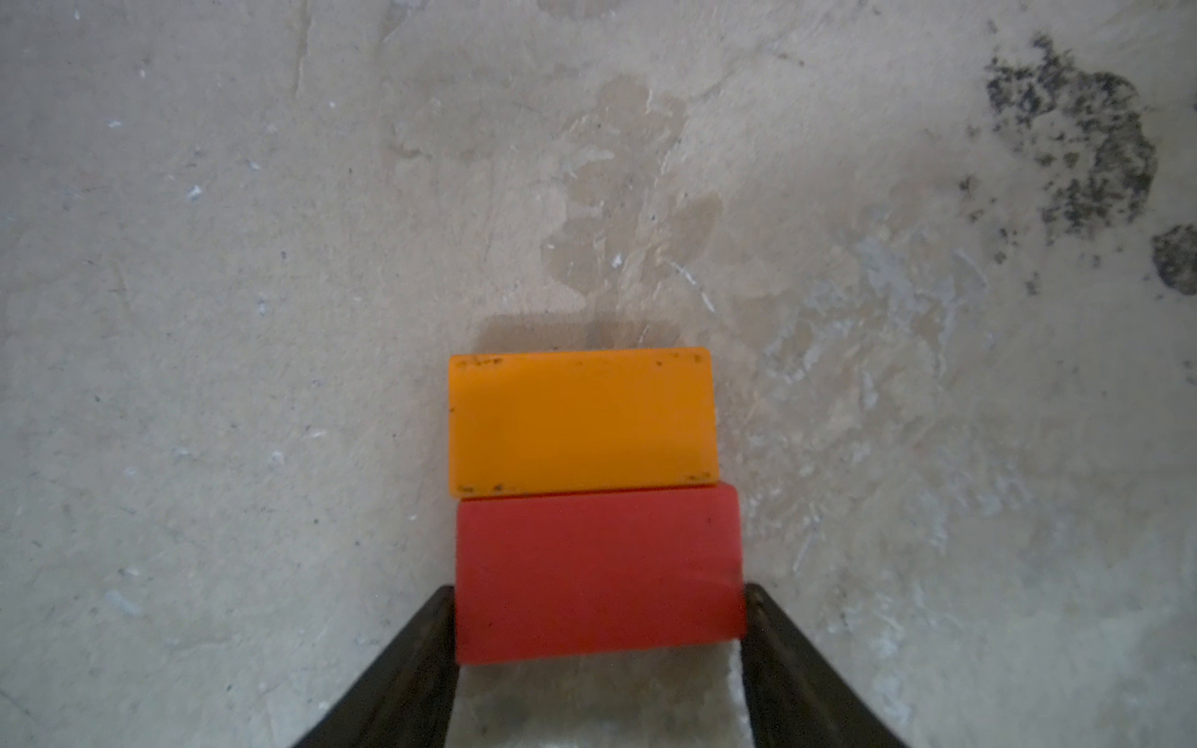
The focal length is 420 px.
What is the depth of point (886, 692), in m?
0.10
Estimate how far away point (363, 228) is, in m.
0.11
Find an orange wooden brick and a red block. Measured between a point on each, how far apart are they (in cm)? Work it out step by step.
Orange wooden brick: at (588, 419), depth ≈ 9.0 cm
Red block: at (583, 572), depth ≈ 8.6 cm
Difference across the image ≈ 2.9 cm
Depth difference = 9.0 − 8.6 = 0.4 cm
Total distance = √(difference across the image² + depth difference²) = √(2.9² + 0.4²) = 2.9 cm
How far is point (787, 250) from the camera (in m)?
0.11
